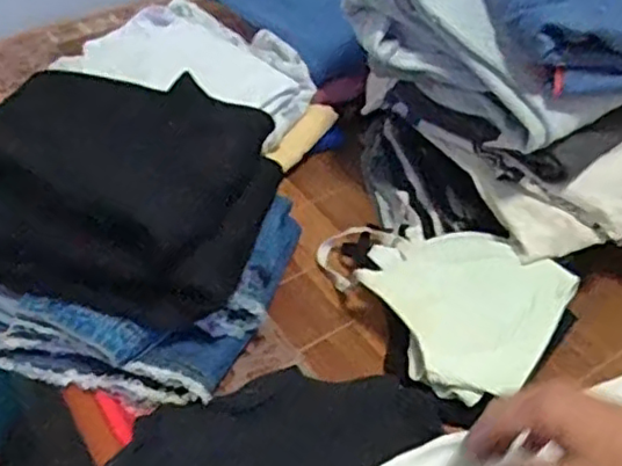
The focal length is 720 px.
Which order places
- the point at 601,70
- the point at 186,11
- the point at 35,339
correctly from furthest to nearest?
the point at 186,11
the point at 35,339
the point at 601,70

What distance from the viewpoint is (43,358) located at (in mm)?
648

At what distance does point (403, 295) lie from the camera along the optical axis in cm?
61.5

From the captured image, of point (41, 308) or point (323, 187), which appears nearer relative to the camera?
point (41, 308)

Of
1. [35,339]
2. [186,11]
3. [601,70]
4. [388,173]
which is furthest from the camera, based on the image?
[186,11]

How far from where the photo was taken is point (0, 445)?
924 mm

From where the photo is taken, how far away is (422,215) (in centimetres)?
73.3

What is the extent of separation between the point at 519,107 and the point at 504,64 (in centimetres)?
3.7

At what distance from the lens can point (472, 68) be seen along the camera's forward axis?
0.607m

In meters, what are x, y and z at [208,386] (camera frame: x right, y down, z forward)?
(-0.085, 0.127, 0.590)

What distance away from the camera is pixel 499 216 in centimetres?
66.1

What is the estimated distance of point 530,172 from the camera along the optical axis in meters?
0.639

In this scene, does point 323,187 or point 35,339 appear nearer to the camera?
point 35,339

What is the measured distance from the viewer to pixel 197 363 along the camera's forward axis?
602 millimetres

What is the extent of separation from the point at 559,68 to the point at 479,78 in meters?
0.064

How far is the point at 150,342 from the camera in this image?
0.591 metres

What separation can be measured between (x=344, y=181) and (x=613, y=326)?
314 mm

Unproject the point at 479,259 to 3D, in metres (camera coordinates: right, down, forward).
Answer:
(0.151, 0.023, 0.650)

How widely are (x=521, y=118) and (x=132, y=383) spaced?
1.287 feet

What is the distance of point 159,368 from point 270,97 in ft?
1.152

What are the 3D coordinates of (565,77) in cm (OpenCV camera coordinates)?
(20.0, -12.3, 57.4)

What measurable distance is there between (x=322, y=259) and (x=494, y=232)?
0.168 m
